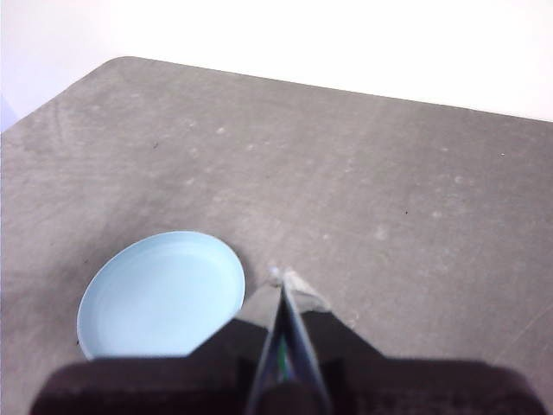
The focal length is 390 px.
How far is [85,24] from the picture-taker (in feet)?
3.131

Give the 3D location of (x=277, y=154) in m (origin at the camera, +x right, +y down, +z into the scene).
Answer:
(-0.010, -0.089, 0.668)

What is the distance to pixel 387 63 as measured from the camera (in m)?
0.718

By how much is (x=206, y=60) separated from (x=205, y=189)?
16.04 inches

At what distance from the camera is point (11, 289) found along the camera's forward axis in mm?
523

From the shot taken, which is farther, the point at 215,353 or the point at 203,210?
the point at 203,210

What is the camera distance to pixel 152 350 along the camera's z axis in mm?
443

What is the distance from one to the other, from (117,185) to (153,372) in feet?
2.126

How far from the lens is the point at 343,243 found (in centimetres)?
52.9

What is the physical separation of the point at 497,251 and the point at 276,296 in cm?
47.7

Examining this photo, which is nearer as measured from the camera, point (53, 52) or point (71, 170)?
point (71, 170)

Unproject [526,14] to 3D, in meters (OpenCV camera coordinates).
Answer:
(0.359, -0.284, 0.574)

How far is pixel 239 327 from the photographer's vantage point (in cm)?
9.1

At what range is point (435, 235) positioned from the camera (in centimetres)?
52.4

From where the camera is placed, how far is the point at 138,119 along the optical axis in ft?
2.549

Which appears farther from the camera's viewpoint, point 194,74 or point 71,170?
point 194,74

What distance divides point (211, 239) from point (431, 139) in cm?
40.5

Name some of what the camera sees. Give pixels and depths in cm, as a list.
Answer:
- plate (161, 294): 49.2 cm
